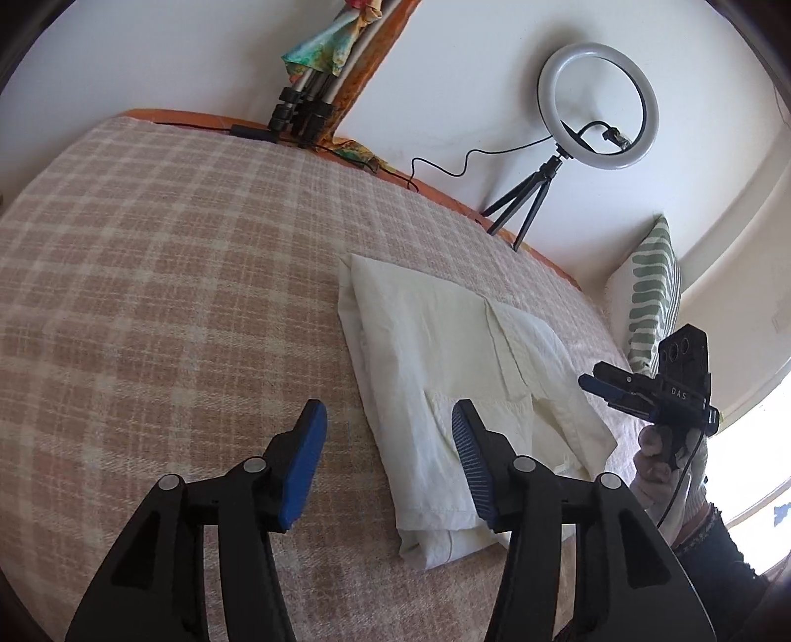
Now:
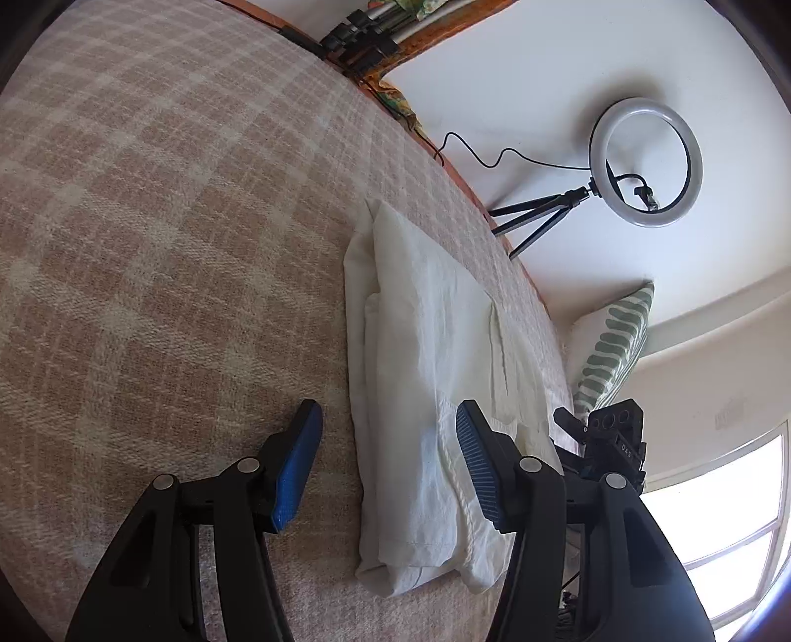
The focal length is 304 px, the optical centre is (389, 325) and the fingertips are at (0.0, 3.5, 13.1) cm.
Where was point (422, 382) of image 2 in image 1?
[407, 384]
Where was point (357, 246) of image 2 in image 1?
[344, 297]
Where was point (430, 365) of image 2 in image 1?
[417, 372]
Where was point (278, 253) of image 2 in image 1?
[284, 323]
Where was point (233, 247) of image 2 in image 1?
[249, 328]
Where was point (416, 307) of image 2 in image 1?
[391, 331]
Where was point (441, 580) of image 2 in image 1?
[491, 554]
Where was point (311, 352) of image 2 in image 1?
[327, 386]
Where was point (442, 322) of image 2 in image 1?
[425, 333]
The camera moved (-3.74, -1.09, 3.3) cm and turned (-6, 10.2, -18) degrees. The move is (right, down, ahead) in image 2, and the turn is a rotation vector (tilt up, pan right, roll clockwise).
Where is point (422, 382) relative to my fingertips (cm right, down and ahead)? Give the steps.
Same point in image 1: (407, 384)
Lens distortion: small
Corrected for the turn = (407, 384) rotated by (6, -10.2, 18) degrees = (340, 347)
Parallax in x = 340 − 422 = -82 px
Pixels from centre = 340 − 389 = -49 px
Depth = (focal length × move right − pixels from centre × move ahead) ÷ parallax = (304 × (-3.74) − (-49) × 3.3) ÷ (-82) = (-1136.96 − (-161.7)) ÷ (-82) = -975.26 ÷ (-82) = 11.9 cm
Right of the camera = (x − centre x) × depth ÷ focal length = (422 − 389) × 11.9 ÷ 304 = 1.3 cm
Down from the camera = (y − centre y) × depth ÷ focal length = (382 − 325) × 11.9 ÷ 304 = 2.2 cm
Offset = (right, down, depth) − fingertips = (1.3, 2.2, 11.9) − (0.0, 3.5, 13.1) = (1.3, -1.3, -1.2) cm
Would closing now pinch that exact spot? maybe
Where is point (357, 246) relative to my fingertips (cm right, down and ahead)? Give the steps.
Same point in image 1: (344, 297)
Lens distortion: small
Corrected for the turn = (344, 297) rotated by (6, -10.2, 18) degrees = (303, 241)
Parallax in x = 303 − 357 = -54 px
Pixels from centre = 303 − 389 = -86 px
Depth = (focal length × move right − pixels from centre × move ahead) ÷ parallax = (304 × (-3.74) − (-86) × 3.3) ÷ (-54) = (-1136.96 − (-283.8)) ÷ (-54) = -853.16 ÷ (-54) = 15.8 cm
Right of the camera ≈ -1.7 cm
Down from the camera ≈ -4.3 cm
Offset = (right, down, depth) − fingertips = (-1.7, -4.3, 15.8) − (0.0, 3.5, 13.1) = (-1.7, -7.8, 2.7) cm
Would closing now pinch that exact spot? no
